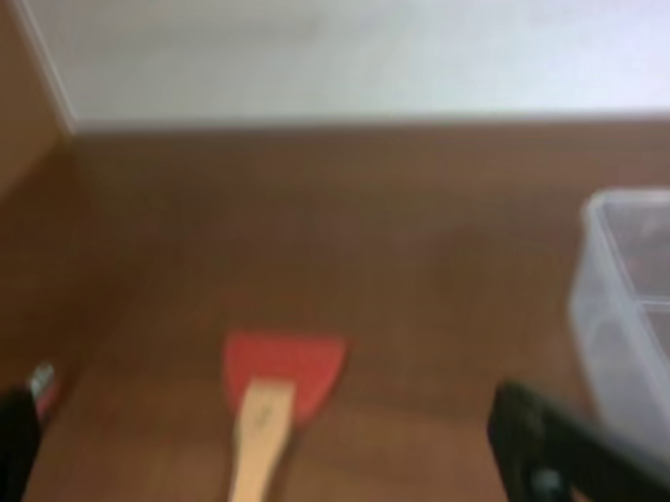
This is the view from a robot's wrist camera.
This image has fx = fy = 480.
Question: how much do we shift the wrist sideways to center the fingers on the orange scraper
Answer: 1.1 cm to the right

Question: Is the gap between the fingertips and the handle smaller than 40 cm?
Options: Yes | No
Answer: Yes

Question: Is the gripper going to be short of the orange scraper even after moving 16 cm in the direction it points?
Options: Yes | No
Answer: Yes

